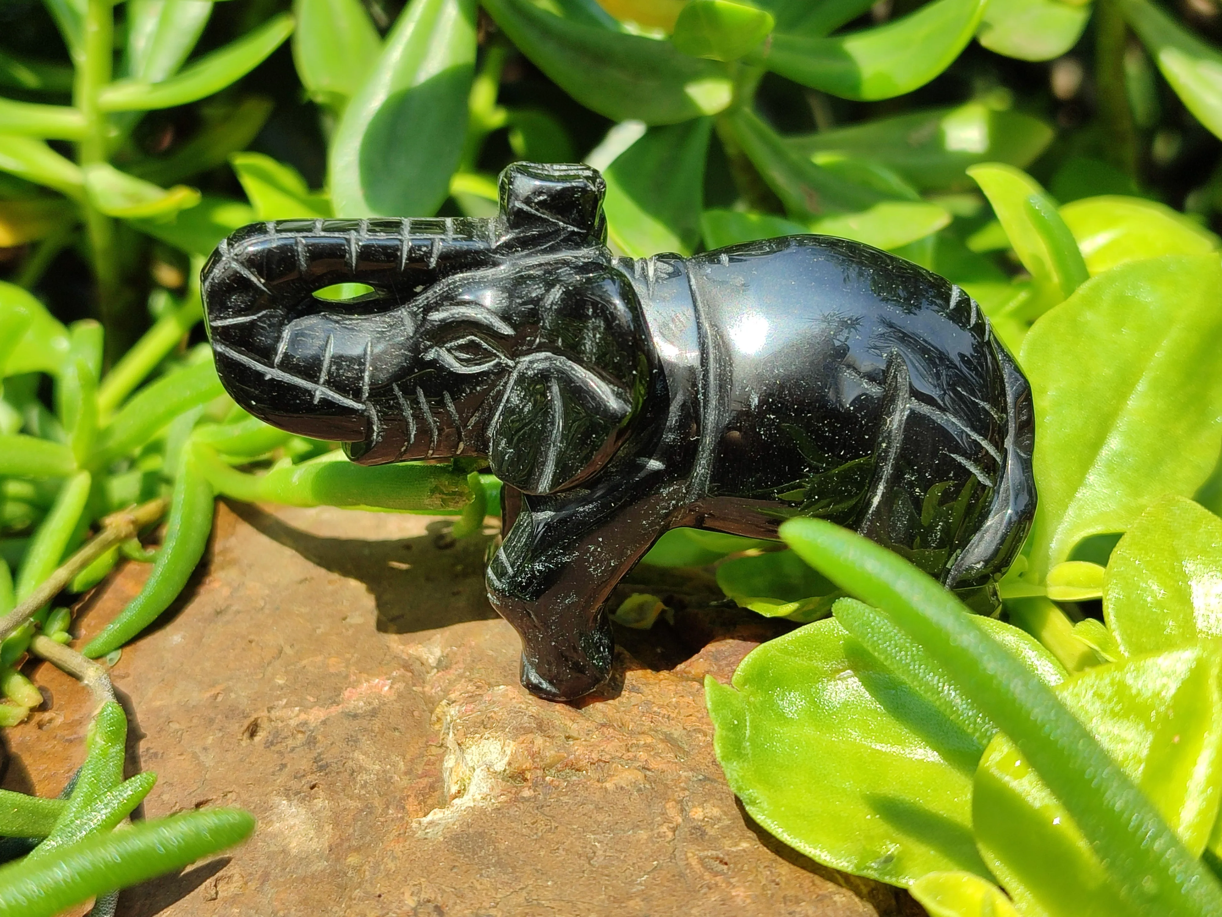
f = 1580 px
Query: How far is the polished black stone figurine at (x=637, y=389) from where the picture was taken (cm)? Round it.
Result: Around 15 centimetres.
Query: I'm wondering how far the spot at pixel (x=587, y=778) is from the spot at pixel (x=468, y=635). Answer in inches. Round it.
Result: About 1 inch apart.
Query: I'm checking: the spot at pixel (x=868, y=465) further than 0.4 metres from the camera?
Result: no
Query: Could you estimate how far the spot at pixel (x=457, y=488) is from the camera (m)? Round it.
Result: 0.17 metres from the camera.
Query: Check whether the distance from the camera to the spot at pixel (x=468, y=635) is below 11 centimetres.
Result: no
